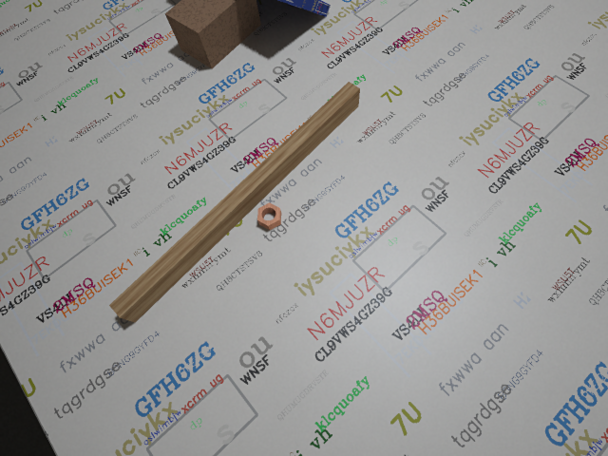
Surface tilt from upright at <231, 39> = 0°
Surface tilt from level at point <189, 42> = 90°
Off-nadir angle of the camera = 23°
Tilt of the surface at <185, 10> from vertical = 90°
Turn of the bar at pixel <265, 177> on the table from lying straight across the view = 47°
